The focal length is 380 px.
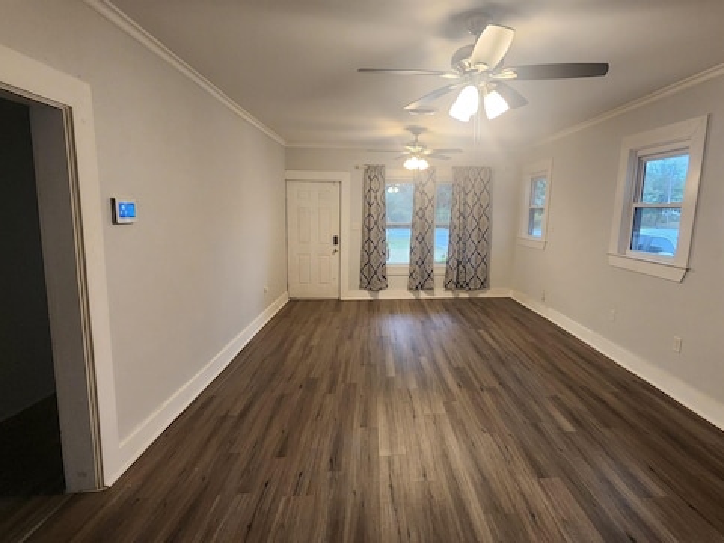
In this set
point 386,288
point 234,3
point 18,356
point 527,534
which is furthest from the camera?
point 386,288

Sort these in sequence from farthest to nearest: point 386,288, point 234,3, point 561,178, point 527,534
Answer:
1. point 386,288
2. point 561,178
3. point 234,3
4. point 527,534

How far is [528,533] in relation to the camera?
1634 millimetres

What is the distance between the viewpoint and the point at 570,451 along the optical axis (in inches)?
85.3

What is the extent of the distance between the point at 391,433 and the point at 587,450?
3.98ft

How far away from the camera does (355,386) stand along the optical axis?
3.14 metres

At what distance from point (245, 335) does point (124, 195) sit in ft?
7.46

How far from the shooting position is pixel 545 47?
218cm

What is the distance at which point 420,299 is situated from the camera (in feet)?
20.3

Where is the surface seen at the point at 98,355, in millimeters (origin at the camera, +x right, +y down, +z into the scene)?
(-1256, 407, 2031)

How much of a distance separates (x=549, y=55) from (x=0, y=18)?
2.63m

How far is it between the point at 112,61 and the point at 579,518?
10.6ft

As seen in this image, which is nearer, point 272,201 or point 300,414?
point 300,414

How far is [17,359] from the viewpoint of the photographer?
2.78 meters

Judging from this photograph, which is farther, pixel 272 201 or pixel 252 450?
pixel 272 201

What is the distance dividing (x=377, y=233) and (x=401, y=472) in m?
4.27

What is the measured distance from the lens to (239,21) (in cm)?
213

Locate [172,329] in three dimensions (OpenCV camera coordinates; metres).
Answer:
(-1.25, 0.39, 2.76)

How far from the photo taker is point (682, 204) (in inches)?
106

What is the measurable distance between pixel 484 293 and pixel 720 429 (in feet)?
13.2

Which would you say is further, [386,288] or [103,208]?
[386,288]

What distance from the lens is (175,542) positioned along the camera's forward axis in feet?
5.71

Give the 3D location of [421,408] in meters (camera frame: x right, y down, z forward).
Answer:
(0.45, 1.00, 2.77)
